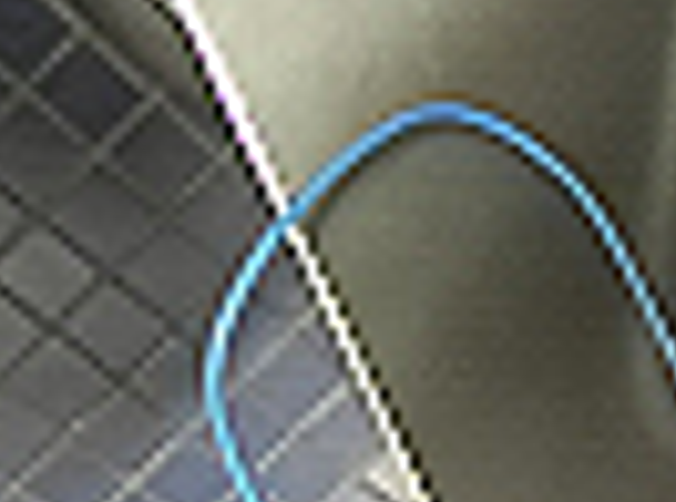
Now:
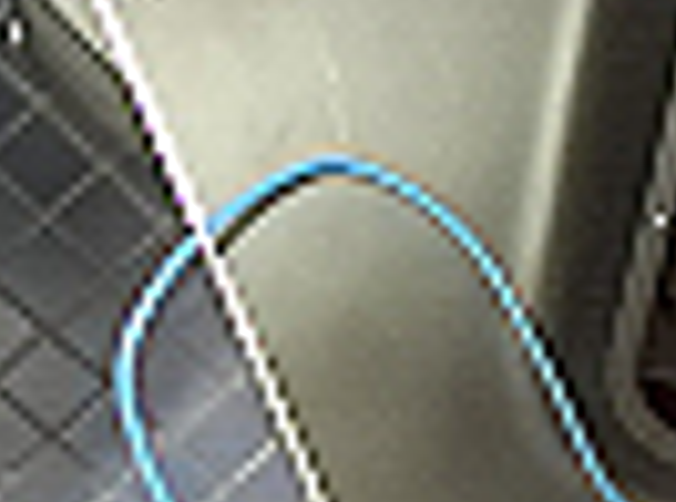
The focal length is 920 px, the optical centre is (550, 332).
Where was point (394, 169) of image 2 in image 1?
[497, 118]
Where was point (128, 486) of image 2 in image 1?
[200, 431]
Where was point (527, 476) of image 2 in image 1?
[650, 464]
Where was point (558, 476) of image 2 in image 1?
out of view
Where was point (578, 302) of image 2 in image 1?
out of view
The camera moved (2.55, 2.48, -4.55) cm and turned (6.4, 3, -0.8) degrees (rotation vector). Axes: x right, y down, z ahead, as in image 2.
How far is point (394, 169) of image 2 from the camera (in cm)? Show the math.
Match in image 1: (497, 118)
Lens distortion: small
With the camera's turn undone = (497, 118) rotated by (-6.4, -3, 0.8) degrees = (452, 222)
Shift in x = 452 - 394 = 58 px
Pixels from centre = 452 - 550 = -98 px
Depth = (focal length × move right - pixels from centre × move ahead) / shift = (920 × 2.55 - (-98) × (-4.55)) / 58 = (2346 - 445.9) / 58 = 1900.1 / 58 = 32.8 cm
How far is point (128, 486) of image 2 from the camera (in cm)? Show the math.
Match in image 1: (200, 431)
Lens distortion: small
With the camera's turn undone = (200, 431) rotated by (-6.4, -3, 0.8) degrees = (134, 535)
Shift in y = 535 - 486 = 49 px
Pixels from centre = 535 - 332 = 203 px
Depth = (focal length × move down - pixels from centre × move ahead) / shift = (920 × 2.48 - 203 × (-4.55)) / 49 = (2281.6 - (-923.65)) / 49 = 3205.25 / 49 = 65.4 cm
